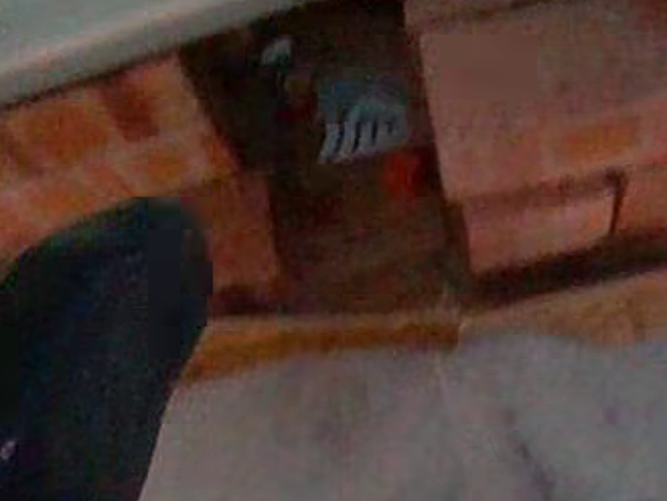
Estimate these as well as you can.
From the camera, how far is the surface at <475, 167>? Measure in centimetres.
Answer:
44.9 cm
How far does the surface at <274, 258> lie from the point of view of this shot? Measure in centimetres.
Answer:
58.0 cm
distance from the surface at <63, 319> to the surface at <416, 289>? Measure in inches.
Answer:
20.4 in
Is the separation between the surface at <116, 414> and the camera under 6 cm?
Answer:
No
